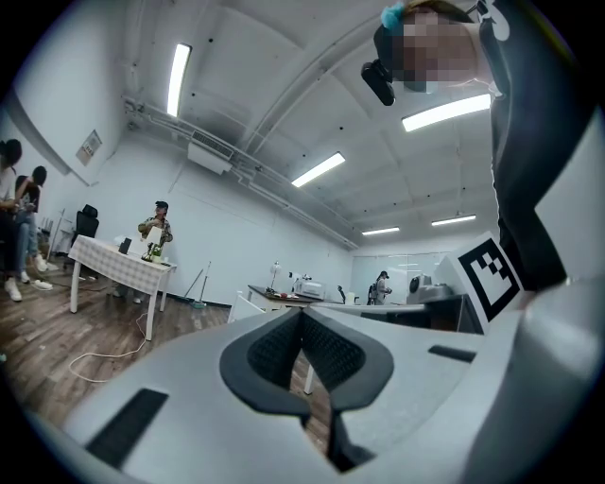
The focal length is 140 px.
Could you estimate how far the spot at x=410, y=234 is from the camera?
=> From the viewpoint of this photo, the spot at x=410, y=234 is 4.58 metres away.
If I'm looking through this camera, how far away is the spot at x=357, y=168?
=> The picture puts the spot at x=357, y=168 at a depth of 3.21 metres.
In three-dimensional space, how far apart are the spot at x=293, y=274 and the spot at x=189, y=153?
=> The actual distance between the spot at x=293, y=274 and the spot at x=189, y=153 is close to 3.62 metres.
